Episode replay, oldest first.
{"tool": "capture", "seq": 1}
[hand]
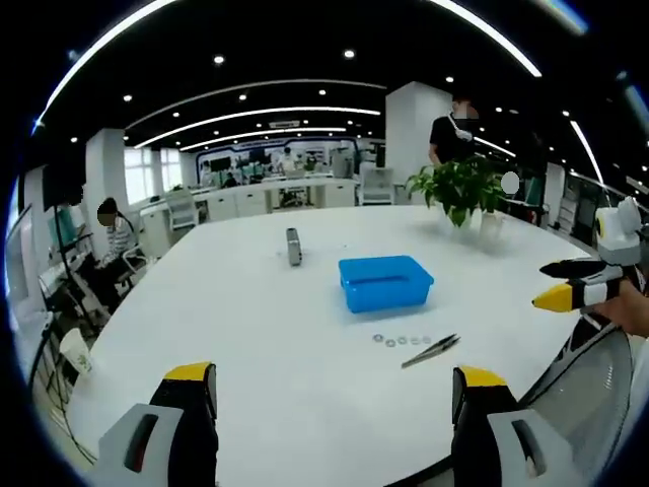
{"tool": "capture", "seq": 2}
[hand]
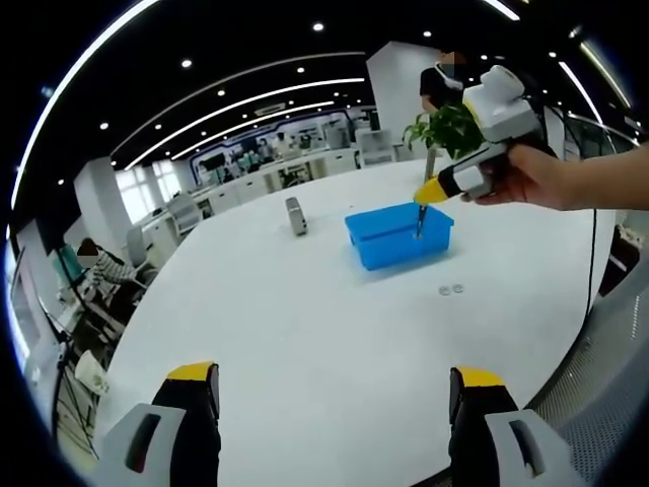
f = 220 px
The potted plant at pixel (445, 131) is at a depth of 2 feet.
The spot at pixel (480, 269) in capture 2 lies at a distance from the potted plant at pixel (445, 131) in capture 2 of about 2 feet.
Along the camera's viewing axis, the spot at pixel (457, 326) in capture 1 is 1 foot out.
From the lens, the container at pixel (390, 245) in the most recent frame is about 1 foot away.
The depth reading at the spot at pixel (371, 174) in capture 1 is 10 feet.
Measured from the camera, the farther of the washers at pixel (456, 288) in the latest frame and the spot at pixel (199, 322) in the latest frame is the spot at pixel (199, 322) in the latest frame.
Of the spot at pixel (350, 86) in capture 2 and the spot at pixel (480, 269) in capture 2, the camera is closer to the spot at pixel (480, 269) in capture 2.
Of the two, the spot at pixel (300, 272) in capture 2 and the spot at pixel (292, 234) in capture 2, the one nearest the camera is the spot at pixel (300, 272) in capture 2.
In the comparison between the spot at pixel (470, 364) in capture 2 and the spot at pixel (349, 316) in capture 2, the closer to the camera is the spot at pixel (470, 364) in capture 2.
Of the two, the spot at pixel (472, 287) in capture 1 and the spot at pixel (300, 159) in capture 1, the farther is the spot at pixel (300, 159) in capture 1.
